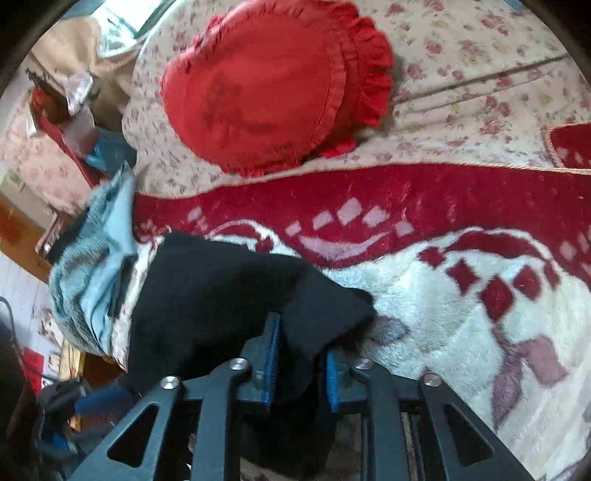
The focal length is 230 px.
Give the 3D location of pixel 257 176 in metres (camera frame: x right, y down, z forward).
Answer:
(-0.073, -0.156, 0.390)

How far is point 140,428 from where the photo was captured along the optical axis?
44 mm

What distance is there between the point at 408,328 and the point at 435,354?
0.084ft

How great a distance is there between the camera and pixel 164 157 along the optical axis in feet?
1.89

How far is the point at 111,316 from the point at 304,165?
0.53m

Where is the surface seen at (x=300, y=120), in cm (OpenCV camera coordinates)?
(0.5, -19.8, 27.5)

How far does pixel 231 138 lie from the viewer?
0.32 metres

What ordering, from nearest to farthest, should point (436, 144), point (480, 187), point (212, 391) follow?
point (212, 391), point (480, 187), point (436, 144)

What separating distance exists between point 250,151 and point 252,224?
0.16 m

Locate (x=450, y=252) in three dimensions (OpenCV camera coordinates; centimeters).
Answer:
(11.2, -0.7, 13.9)

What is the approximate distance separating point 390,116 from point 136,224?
0.64 m

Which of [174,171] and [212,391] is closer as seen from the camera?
[212,391]

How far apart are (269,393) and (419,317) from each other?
0.11 metres

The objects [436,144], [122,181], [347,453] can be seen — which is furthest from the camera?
[122,181]

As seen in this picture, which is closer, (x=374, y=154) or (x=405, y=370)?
(x=405, y=370)

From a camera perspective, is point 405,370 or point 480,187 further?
point 480,187

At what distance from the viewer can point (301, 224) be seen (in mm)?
227

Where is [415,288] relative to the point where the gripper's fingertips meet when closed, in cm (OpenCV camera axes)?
(7.9, -1.9, 0.9)

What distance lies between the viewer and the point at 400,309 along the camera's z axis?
0.449ft

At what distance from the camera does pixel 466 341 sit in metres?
0.11

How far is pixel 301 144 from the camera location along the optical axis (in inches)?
12.38

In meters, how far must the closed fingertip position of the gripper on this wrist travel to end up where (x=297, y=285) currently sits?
0.02

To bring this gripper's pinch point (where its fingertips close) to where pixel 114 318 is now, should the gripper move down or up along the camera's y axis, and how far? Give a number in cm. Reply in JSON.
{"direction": "down", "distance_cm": 9.1}

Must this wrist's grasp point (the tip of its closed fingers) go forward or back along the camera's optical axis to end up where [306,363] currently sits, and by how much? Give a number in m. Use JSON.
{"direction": "back", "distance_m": 0.032}

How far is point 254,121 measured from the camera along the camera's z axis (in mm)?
288

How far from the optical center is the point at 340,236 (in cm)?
19.6

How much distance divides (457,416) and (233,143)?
40.8 centimetres
